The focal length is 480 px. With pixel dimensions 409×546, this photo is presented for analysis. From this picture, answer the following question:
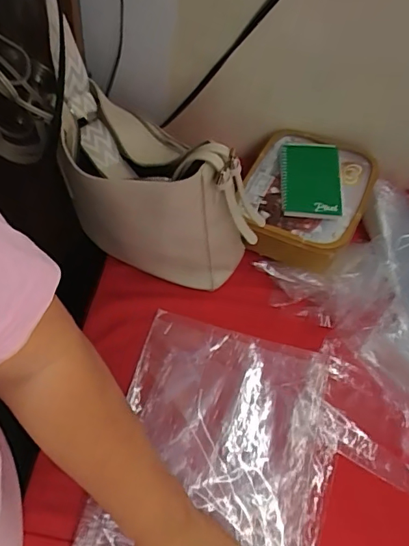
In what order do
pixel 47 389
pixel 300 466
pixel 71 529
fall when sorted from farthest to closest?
pixel 300 466, pixel 71 529, pixel 47 389

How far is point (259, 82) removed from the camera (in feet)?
2.260

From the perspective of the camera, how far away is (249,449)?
0.552m

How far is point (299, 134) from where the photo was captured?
739mm

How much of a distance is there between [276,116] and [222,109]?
9.4 cm

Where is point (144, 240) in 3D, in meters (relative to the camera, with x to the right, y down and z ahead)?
(-0.074, -0.040, 0.583)

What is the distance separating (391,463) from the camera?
55.8 cm

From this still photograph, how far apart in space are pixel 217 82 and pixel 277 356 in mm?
432

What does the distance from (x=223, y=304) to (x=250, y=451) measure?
0.194m

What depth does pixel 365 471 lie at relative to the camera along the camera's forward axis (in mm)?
553

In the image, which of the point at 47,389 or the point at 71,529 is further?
the point at 71,529

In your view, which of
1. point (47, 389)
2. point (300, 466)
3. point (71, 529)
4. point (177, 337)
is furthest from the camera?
point (177, 337)

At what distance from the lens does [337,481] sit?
21.37 inches

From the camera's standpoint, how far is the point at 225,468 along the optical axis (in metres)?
0.539

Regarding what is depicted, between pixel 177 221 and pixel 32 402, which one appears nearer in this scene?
pixel 32 402

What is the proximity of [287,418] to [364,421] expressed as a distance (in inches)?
3.67

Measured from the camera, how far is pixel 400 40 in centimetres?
53.5

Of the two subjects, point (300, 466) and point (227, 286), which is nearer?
point (300, 466)

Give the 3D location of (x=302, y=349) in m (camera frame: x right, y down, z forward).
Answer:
(0.127, 0.099, 0.626)

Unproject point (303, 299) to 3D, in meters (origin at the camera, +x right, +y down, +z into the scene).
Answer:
(0.137, 0.037, 0.663)

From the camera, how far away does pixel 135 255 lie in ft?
2.071

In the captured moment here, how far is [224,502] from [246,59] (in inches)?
21.79

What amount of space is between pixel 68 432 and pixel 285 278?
375mm
